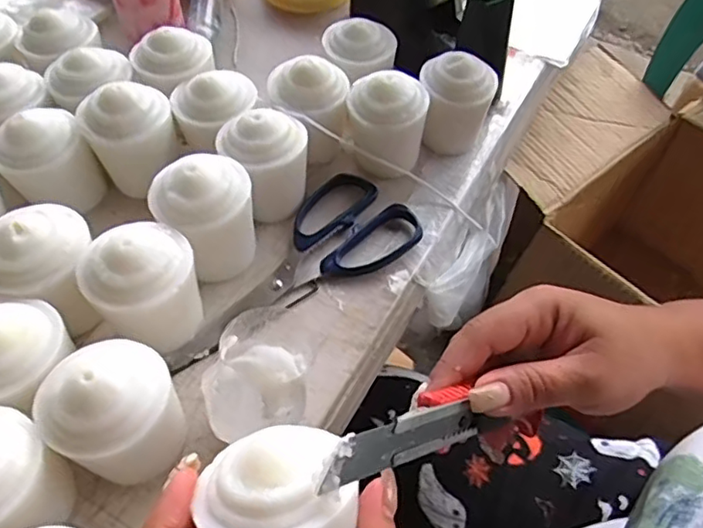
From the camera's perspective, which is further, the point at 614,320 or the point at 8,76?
the point at 8,76

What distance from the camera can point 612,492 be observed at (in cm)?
40.8

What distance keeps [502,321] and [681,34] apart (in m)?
0.666

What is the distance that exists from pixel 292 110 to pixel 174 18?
0.180m

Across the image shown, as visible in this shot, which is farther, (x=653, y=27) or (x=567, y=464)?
(x=653, y=27)

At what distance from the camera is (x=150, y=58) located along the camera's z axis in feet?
1.441

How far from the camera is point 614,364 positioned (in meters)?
0.261

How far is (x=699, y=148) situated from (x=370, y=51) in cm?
43.6

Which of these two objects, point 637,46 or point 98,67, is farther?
point 637,46

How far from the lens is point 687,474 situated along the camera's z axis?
0.242m

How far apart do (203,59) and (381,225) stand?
18.4 centimetres

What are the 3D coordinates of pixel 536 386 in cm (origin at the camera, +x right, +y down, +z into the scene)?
(8.2, 5.5, 26.1)

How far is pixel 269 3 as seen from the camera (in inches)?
23.44

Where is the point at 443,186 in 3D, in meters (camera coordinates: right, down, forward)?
(0.069, -0.058, 0.442)

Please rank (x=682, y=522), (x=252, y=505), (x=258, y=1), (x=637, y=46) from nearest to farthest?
(x=252, y=505)
(x=682, y=522)
(x=258, y=1)
(x=637, y=46)

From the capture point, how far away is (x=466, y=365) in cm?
26.6

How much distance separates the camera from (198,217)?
34.6cm

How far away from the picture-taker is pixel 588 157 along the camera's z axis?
0.621 meters

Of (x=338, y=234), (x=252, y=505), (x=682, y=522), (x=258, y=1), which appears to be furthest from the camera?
(x=258, y=1)

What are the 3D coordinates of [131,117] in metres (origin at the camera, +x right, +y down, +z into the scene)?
(-0.139, -0.094, 0.394)

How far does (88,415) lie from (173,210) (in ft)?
0.401

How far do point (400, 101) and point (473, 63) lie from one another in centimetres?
6.6

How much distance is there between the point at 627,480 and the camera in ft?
1.366
